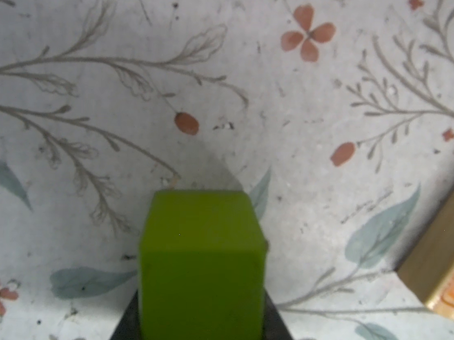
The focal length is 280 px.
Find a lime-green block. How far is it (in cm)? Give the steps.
Location: (201, 263)
Opposite edges: (140, 285), (263, 285)
Span in pixels = 263 - 140 = 123 px
True span ≈ 2.8 cm
Distance from the camera = focal length × true span / span in pixels = 280 × 2.8 / 123 = 6.4 cm
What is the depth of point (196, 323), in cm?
6.5
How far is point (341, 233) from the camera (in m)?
0.093
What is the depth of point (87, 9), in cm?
7.8
